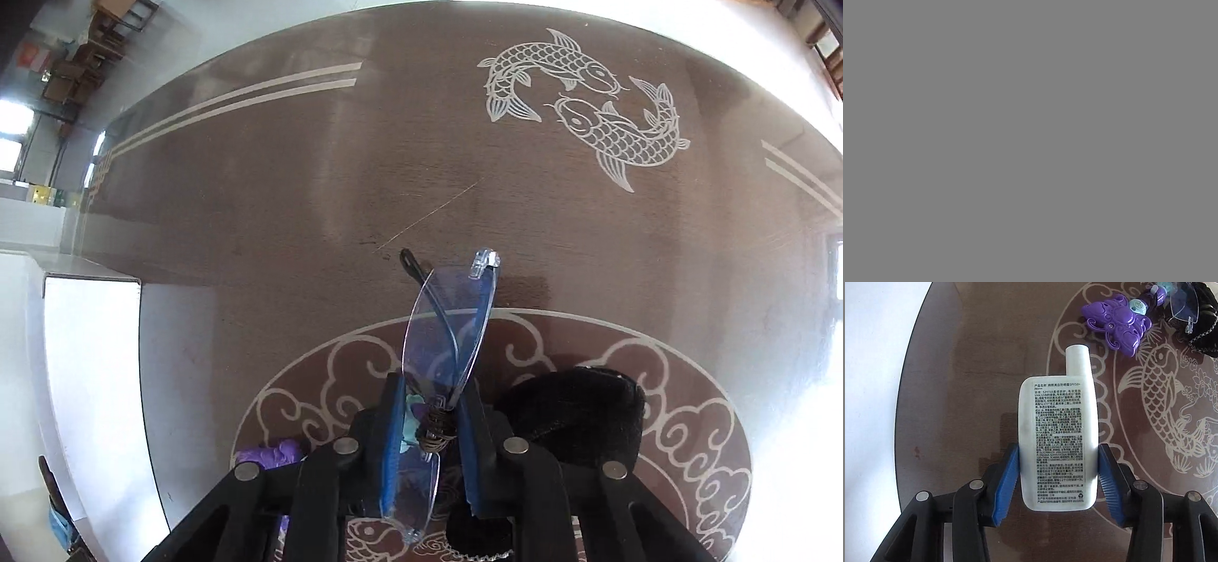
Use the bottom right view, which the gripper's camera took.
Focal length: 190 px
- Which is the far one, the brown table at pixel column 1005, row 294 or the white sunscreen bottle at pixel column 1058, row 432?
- The brown table sits farther back.
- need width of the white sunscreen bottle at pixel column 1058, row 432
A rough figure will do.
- Probably around 2 inches.
